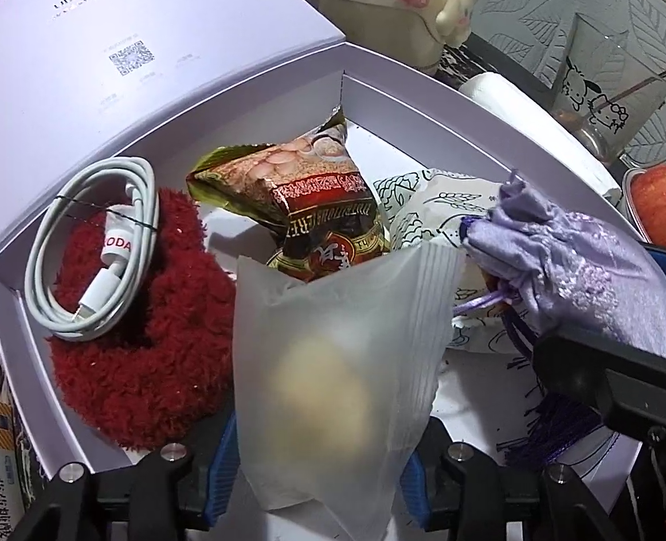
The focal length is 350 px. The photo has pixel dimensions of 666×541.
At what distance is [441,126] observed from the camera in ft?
0.552

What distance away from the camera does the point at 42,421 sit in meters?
0.074

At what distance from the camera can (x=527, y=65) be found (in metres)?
0.472

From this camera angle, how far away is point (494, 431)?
0.404ft

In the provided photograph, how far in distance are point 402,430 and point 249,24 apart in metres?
0.196

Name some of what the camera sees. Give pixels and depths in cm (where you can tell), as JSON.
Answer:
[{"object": "snack packet", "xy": [308, 198], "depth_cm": 11.6}, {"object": "coiled white cable", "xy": [97, 249]}, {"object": "frosted plastic bag", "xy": [344, 357], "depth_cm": 7.7}, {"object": "red fluffy cloth", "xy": [155, 340], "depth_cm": 9.4}]

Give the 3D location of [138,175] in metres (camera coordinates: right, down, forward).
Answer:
(-0.073, -0.037, 0.115)

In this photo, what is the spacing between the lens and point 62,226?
102mm

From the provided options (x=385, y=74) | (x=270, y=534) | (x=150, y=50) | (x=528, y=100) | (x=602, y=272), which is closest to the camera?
(x=602, y=272)

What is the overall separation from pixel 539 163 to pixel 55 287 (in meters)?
0.205

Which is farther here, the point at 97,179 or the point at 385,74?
the point at 385,74

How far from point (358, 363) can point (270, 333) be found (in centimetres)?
2.4

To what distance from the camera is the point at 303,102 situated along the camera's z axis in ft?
0.602

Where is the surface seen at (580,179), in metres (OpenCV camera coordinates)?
(0.113, -0.043, 0.128)

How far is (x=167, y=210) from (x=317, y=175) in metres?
0.057

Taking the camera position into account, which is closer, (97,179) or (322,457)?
(322,457)

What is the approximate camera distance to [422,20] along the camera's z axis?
0.174m

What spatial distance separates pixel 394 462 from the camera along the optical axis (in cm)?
7.5
